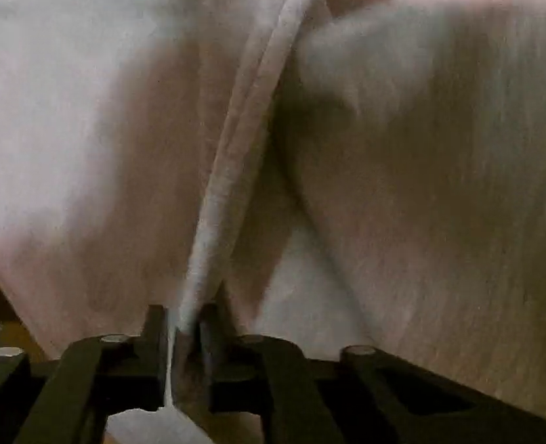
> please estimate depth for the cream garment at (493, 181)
0.150 m
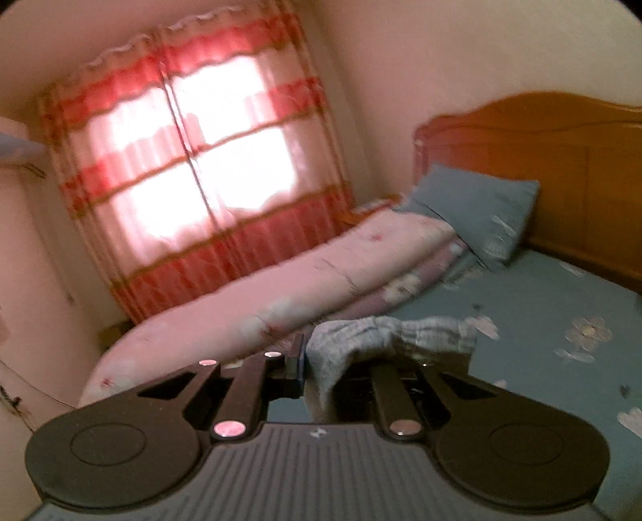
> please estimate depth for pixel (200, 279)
2.270 m
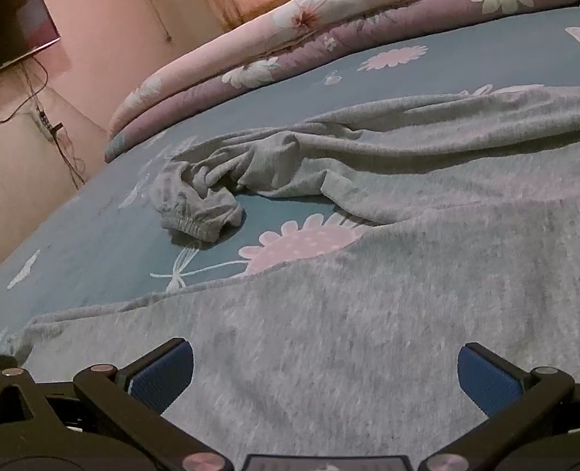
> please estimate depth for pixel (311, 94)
0.773 m
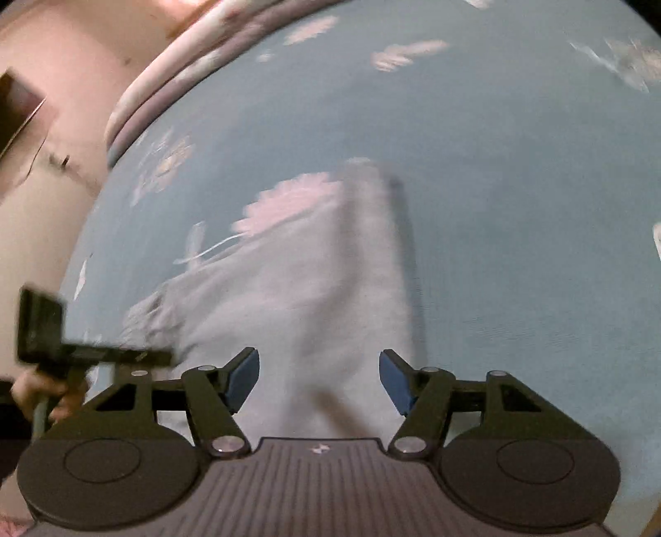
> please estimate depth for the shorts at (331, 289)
0.227 m
